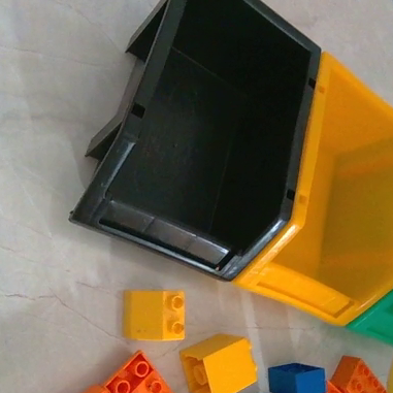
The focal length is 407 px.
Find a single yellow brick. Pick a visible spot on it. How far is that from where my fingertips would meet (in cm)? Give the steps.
Where the fingertips would meet: pixel (185, 371), depth: about 9.3 cm
Single yellow brick: pixel (156, 315), depth: about 25.9 cm
Ahead = object depth - fingertip depth = 25.9 - 9.3 = 16.6 cm
Right of the fingertips: about -1.7 cm
Down from the fingertips: about 2.7 cm
Distance = sqrt(ahead^2 + right^2 + down^2) = sqrt(16.6^2 + (-1.7)^2 + 2.7^2) = 16.9 cm
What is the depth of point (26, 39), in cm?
26.9
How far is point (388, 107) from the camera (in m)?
0.335
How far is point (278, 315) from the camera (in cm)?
34.2
